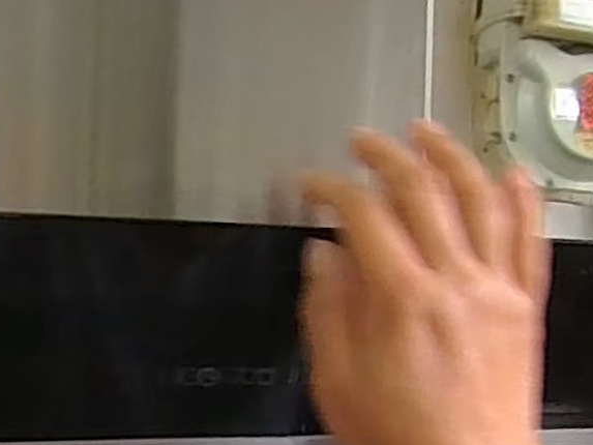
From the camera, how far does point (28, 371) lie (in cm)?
73.9

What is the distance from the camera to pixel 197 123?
1.162 metres

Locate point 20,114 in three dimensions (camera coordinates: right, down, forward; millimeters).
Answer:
(-473, -187, 1436)

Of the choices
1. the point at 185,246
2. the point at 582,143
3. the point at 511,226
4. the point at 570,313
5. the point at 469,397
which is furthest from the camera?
the point at 570,313

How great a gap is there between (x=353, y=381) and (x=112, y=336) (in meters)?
0.489

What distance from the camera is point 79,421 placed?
73.2 cm

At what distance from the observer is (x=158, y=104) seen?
1.245 metres

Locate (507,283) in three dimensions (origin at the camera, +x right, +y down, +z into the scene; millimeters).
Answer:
(82, 24, 309)

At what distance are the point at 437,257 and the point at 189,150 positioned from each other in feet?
2.952

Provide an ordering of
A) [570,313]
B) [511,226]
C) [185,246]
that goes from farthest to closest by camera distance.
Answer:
1. [570,313]
2. [185,246]
3. [511,226]

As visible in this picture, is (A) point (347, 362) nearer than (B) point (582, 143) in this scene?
Yes

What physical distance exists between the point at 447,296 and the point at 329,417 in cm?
6.1

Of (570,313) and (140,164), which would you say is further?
(570,313)

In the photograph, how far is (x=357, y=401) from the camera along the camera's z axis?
0.289 meters

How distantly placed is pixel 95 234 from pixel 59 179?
2.176 feet

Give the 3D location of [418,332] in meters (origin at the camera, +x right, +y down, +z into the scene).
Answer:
(0.043, 0.039, 0.282)

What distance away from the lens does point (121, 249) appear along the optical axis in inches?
29.22

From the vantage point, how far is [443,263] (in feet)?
0.976

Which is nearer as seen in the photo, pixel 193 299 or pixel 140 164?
pixel 193 299

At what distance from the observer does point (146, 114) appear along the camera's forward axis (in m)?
1.259

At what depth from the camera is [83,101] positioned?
1.356 metres

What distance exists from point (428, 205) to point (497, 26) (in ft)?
1.392

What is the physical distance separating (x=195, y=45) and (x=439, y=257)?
0.966 metres
